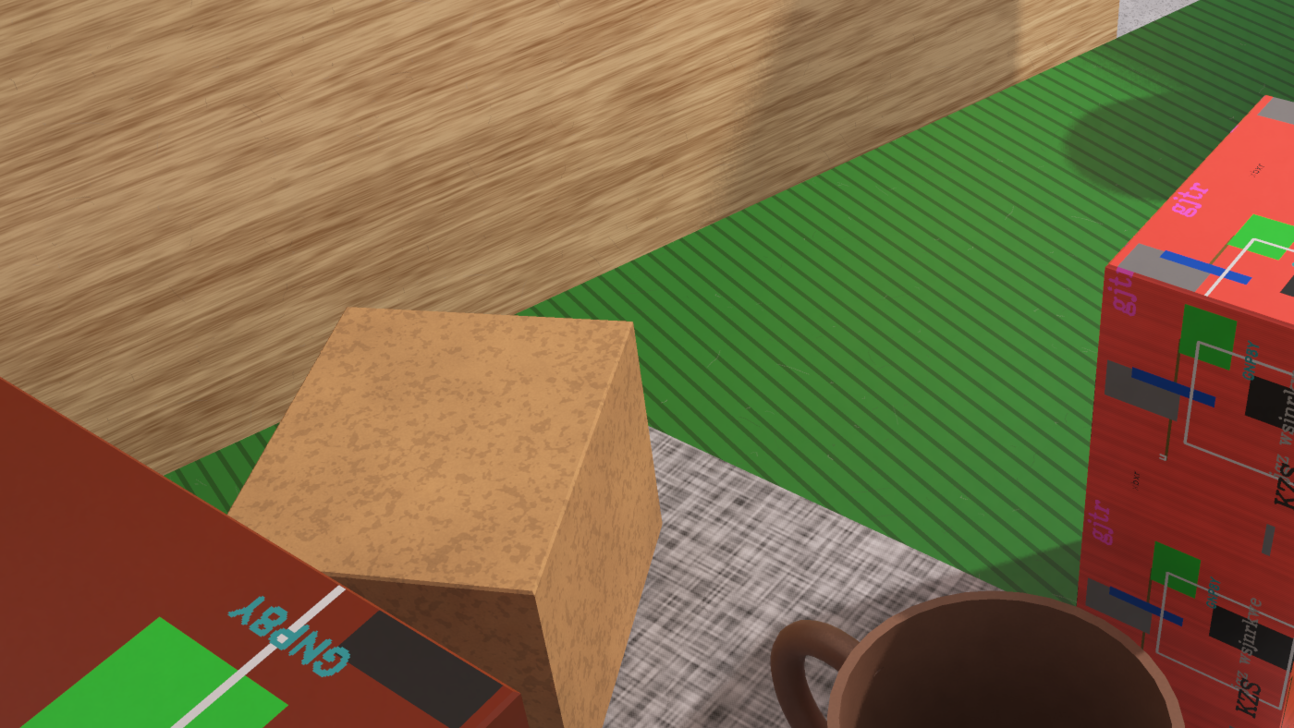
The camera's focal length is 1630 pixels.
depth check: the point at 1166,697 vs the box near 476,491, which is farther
The box near 476,491

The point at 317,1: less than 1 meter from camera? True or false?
True

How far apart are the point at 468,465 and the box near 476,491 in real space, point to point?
0.012 meters

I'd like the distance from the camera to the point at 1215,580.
0.456 meters

